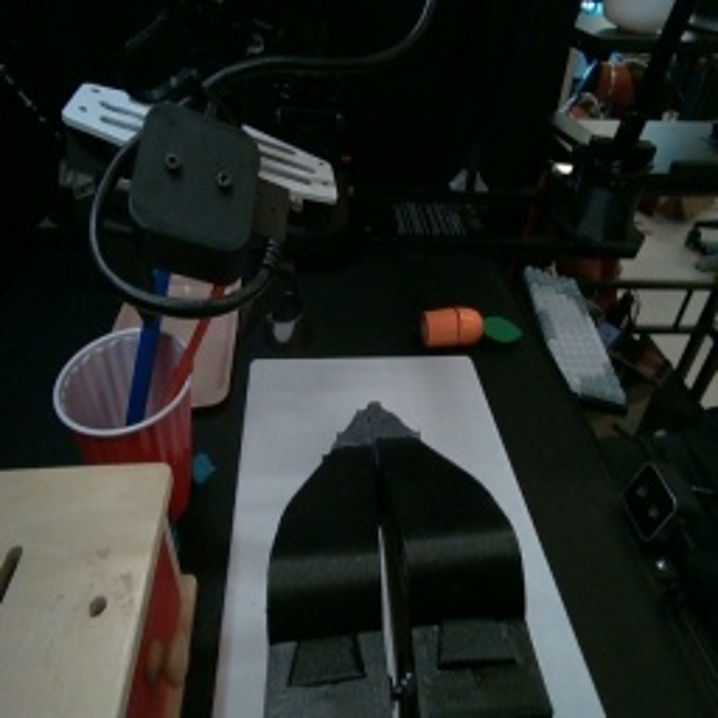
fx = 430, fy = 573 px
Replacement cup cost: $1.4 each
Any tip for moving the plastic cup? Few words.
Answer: Grip gently and keep it upright
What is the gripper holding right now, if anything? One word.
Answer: Nothing
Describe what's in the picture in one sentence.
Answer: A black gripper points over a white board on a dark table, with a red cup, a wooden box, an orange toy with a green leaf and a keyboard around it.
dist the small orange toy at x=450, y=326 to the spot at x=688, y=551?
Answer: 29.4 cm
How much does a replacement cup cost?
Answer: A replacement cup costs $1.4.
